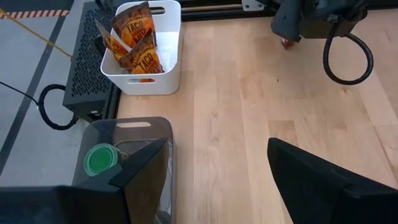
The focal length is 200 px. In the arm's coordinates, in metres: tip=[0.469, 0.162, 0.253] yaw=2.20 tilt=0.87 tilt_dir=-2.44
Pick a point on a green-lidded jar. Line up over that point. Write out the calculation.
Green-lidded jar: at (101, 158)
Where the gripper would land: (221, 201)
Offset right in the image: about -0.150 m
Offset up in the image: about 0.041 m
Image right, in the arm's axes = (cos(yaw), sin(yaw)) = (cos(2.20), sin(2.20)) = (-0.589, 0.808)
Image up, in the arm's axes = (-sin(yaw), cos(yaw)) = (-0.808, -0.589)
Move = offset right * image right + offset up * image up = -0.150 * (-0.589, 0.808) + 0.041 * (-0.808, -0.589) = (0.055, -0.145) m
New position = tip + move = (0.469, 0.162) + (0.055, -0.145) = (0.524, 0.017) m
Distance to move = sqrt(0.055^2 + (-0.145)^2) = 0.155 m
Lined up to begin with (within 0.02 m)? 0.155 >= 0.02, so no
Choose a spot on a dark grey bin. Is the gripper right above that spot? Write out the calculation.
Dark grey bin: at (134, 127)
Where the gripper would land: (221, 201)
Offset right in the image: about -0.137 m
Offset up in the image: about 0.109 m
Image right, in the arm's axes = (cos(yaw), sin(yaw)) = (cos(2.20), sin(2.20)) = (-0.589, 0.808)
Image up, in the arm's axes = (-sin(yaw), cos(yaw)) = (-0.808, -0.589)
Move = offset right * image right + offset up * image up = -0.137 * (-0.589, 0.808) + 0.109 * (-0.808, -0.589) = (-0.007, -0.175) m
New position = tip + move = (0.469, 0.162) + (-0.007, -0.175) = (0.462, -0.013) m
Distance to move = sqrt((-0.007)^2 + (-0.175)^2) = 0.175 m
Lined up (within 0.02 m)? 0.175 >= 0.02, so no
